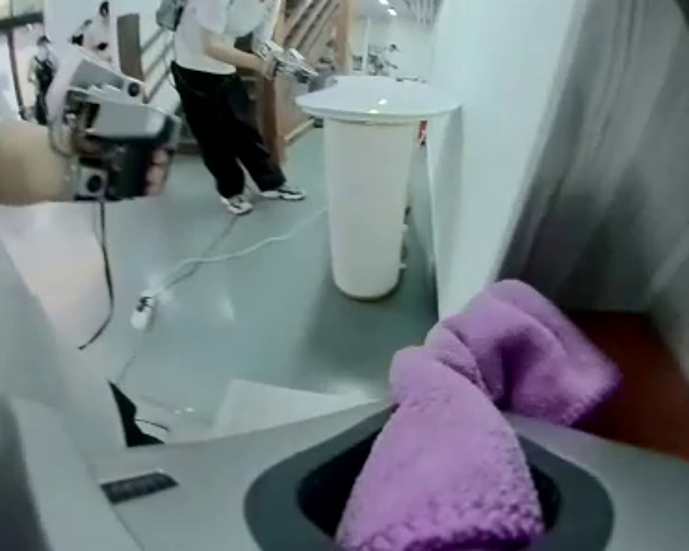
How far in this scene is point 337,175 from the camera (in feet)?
2.774

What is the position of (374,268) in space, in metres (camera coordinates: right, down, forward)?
(0.107, -0.027, 1.035)

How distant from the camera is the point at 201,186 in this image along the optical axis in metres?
2.031

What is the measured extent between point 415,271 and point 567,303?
43.40 inches

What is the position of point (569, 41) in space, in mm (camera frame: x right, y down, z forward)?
(76, -88, 59)

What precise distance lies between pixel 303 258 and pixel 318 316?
14.10 inches

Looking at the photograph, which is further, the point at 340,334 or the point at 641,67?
the point at 340,334

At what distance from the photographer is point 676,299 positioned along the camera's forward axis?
9.8cm

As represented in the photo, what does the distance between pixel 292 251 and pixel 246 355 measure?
561mm

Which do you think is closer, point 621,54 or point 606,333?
point 621,54

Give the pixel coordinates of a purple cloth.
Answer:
(470, 418)

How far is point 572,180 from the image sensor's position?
90mm

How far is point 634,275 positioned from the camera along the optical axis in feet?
0.362

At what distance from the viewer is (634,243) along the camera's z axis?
0.098 metres

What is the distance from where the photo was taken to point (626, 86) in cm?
5.6

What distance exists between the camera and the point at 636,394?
0.092 m

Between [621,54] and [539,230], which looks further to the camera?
[539,230]

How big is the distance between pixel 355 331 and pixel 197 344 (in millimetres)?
613
